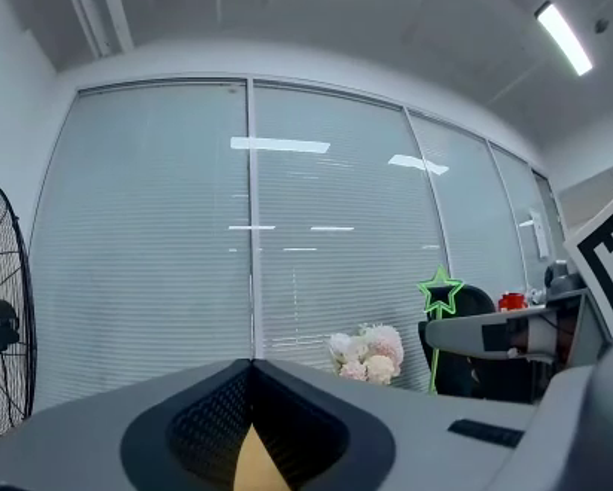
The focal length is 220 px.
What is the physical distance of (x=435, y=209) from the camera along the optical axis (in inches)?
53.84

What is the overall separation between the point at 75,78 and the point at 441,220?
2.580 metres

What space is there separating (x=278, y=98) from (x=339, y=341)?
1343 mm

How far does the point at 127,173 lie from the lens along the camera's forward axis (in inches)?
32.35

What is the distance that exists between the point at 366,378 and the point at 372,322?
31.72 inches

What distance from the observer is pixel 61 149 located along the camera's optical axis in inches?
28.10

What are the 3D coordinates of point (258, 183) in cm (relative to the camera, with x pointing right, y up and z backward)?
(-21.9, 29.1, -101.1)

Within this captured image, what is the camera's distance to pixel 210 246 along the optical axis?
877 millimetres

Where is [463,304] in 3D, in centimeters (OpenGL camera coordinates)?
(54.5, -19.5, -71.6)

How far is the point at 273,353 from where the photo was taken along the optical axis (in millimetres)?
850

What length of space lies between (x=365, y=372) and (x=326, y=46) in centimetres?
213.9

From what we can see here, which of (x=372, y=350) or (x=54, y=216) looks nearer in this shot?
(x=372, y=350)

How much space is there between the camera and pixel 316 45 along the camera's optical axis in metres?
1.463

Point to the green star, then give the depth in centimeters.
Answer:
(441, 293), 78.5 centimeters

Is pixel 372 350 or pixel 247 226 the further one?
pixel 247 226

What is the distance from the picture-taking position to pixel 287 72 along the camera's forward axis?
4.201 ft

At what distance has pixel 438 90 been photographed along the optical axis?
6.072 ft

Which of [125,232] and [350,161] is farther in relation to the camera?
[350,161]
